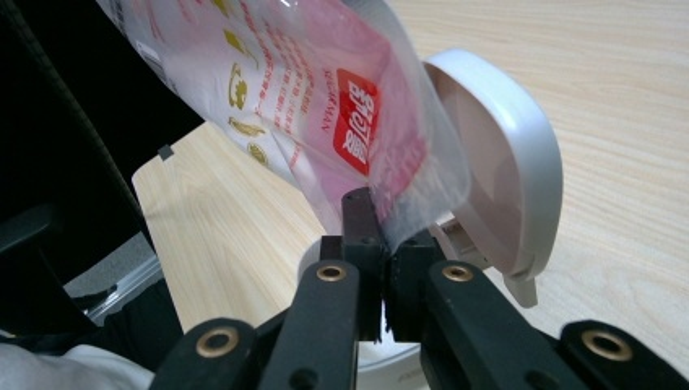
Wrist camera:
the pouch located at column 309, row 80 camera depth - 11.1 cm
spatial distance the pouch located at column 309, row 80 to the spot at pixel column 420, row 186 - 5.4 cm
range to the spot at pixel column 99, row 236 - 123.7 cm
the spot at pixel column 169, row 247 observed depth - 40.0 cm
